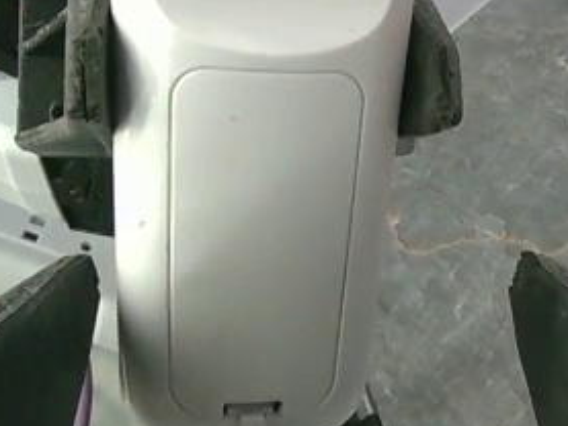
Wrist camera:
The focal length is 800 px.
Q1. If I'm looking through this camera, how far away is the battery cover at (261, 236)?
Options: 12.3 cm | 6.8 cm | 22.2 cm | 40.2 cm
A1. 12.3 cm

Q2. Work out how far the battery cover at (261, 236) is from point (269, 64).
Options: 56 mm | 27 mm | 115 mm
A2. 27 mm

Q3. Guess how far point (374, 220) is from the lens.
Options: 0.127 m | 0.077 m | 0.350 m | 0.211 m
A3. 0.127 m

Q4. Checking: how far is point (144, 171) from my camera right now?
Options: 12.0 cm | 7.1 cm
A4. 12.0 cm

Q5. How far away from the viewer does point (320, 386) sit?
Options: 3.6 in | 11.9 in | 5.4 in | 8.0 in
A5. 5.4 in

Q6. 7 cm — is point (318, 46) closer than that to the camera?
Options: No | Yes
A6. No

